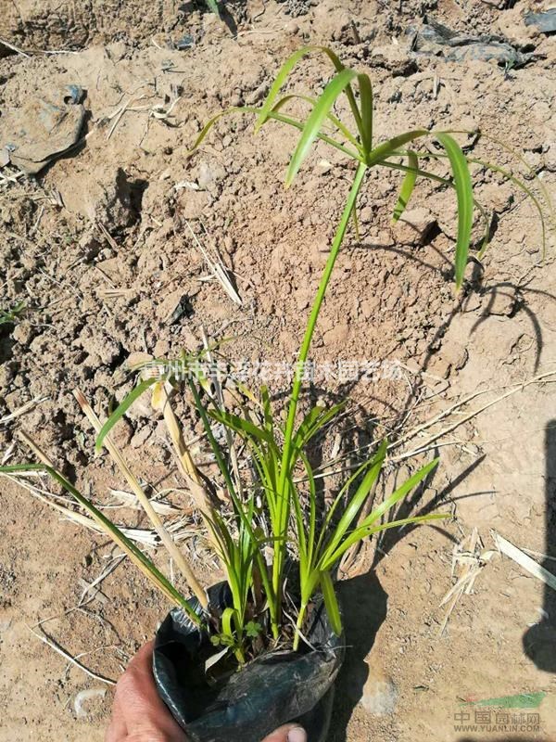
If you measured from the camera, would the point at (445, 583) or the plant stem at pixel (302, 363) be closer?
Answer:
the plant stem at pixel (302, 363)
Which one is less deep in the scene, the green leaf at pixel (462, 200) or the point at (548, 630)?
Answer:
the green leaf at pixel (462, 200)
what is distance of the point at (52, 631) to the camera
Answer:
77.9 centimetres
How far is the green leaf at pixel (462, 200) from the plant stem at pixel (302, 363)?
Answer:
18.3 centimetres
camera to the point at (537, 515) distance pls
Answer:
80.0 centimetres
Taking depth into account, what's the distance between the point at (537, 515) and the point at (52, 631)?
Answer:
54.9 centimetres
